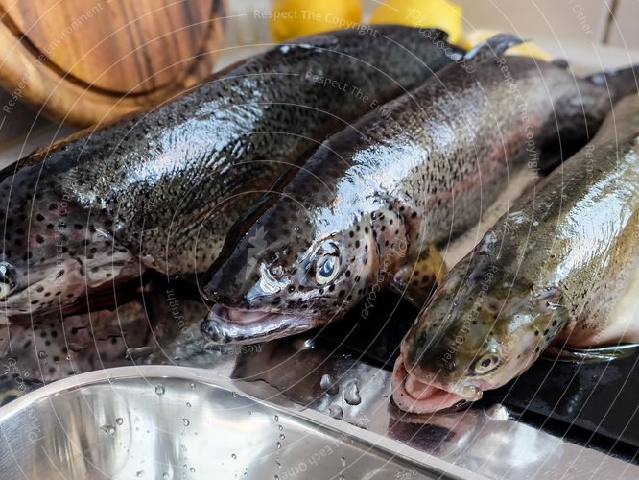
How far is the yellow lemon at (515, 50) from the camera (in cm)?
54.1
